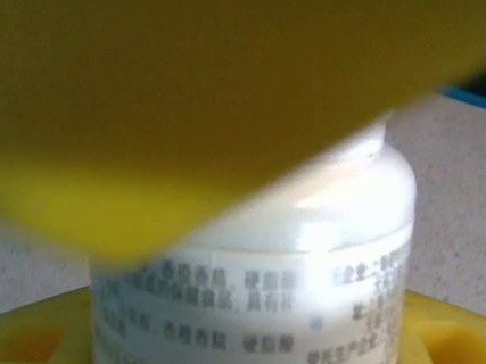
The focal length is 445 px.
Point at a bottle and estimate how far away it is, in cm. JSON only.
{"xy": [255, 313], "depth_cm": 4.8}
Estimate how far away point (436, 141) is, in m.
0.485
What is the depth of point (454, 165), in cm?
44.9
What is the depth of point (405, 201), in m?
0.057
